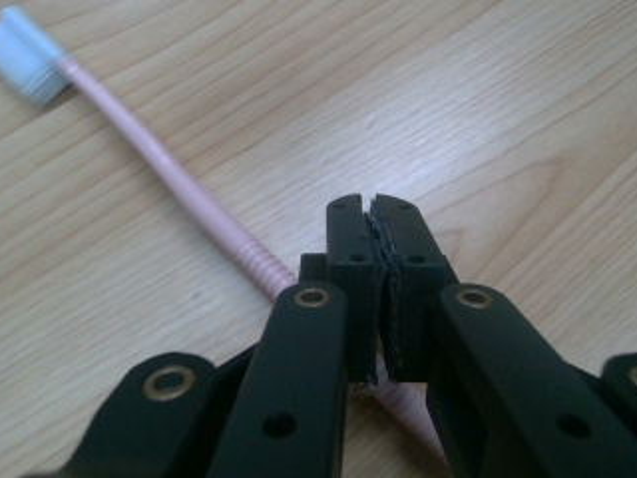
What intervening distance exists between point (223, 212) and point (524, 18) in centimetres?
12.0

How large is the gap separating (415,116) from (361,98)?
0.017 meters

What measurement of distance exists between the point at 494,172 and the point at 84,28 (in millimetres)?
134

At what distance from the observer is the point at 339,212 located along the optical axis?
0.096 m

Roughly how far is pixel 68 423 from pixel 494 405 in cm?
9.5

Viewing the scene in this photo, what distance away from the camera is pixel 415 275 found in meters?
0.077

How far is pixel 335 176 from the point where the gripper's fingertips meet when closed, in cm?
2.1

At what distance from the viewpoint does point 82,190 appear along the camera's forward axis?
0.397 feet

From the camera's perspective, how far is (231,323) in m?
0.109

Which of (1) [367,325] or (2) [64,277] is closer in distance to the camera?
(1) [367,325]

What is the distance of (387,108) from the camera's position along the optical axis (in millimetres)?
130

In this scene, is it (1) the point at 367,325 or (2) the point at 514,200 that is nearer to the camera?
(1) the point at 367,325

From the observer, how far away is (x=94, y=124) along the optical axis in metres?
0.128

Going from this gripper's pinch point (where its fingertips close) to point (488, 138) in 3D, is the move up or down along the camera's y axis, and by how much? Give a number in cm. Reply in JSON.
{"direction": "up", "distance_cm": 2.6}

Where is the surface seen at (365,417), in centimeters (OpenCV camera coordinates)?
(1.1, 4.1, 9.9)

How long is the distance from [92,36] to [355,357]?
0.422ft

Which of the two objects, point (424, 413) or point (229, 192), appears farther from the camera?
point (229, 192)

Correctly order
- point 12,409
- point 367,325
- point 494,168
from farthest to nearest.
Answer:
point 494,168 → point 12,409 → point 367,325

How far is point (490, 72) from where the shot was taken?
13.6 cm

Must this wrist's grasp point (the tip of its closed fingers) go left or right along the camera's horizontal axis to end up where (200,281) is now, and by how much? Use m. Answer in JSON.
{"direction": "left", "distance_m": 0.041}

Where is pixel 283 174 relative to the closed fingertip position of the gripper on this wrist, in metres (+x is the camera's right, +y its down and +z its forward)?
(-0.020, -0.014, 0.016)

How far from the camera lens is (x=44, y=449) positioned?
10.0 centimetres

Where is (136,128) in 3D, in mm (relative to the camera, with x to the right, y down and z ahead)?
(-50, -31, 122)

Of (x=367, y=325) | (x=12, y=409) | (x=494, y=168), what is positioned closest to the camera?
(x=367, y=325)

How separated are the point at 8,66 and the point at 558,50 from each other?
0.167m

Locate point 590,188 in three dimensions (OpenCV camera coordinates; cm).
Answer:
(8.0, -1.5, 12.2)

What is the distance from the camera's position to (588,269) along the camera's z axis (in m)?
0.114
